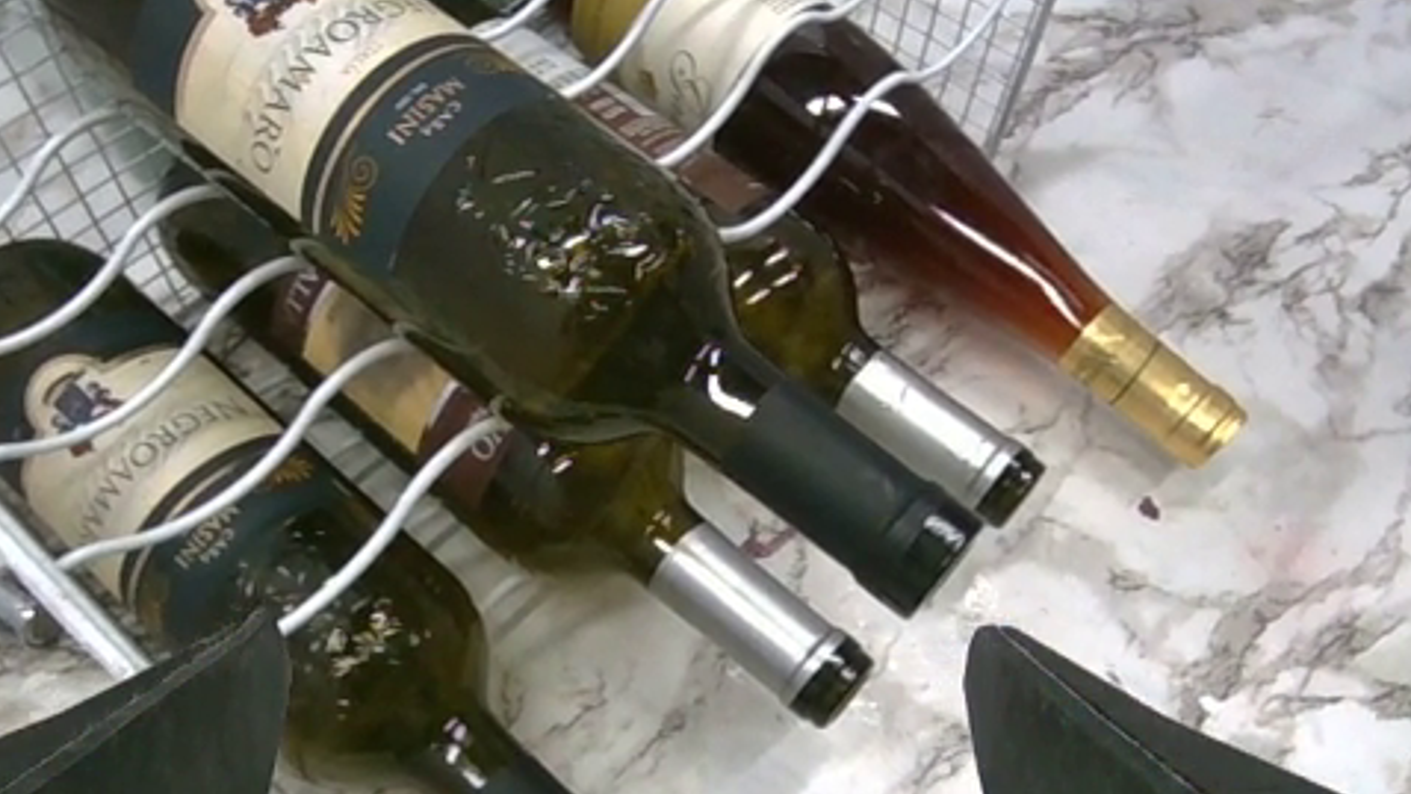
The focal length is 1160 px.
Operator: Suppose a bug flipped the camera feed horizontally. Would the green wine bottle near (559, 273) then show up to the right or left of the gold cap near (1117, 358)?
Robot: Right.
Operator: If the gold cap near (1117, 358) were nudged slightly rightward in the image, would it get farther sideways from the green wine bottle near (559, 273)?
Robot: Yes.
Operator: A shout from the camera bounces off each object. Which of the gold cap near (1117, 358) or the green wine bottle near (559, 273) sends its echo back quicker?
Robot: The green wine bottle.
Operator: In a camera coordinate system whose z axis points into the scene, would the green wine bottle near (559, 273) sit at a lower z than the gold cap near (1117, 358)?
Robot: Yes.
